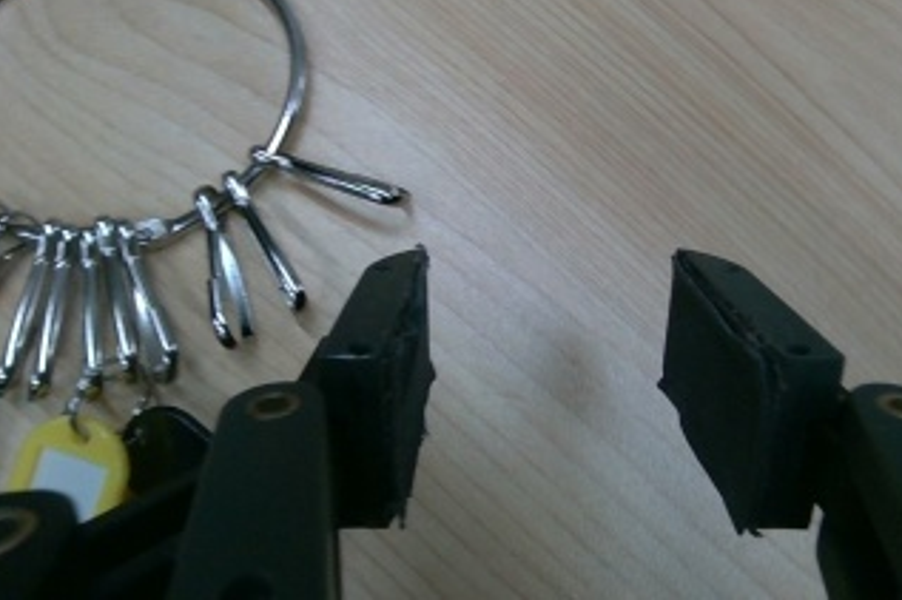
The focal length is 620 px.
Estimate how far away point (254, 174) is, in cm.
14.6
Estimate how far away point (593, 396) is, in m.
0.142
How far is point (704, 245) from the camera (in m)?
0.153
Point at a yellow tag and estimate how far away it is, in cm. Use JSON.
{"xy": [69, 464], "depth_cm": 11.8}
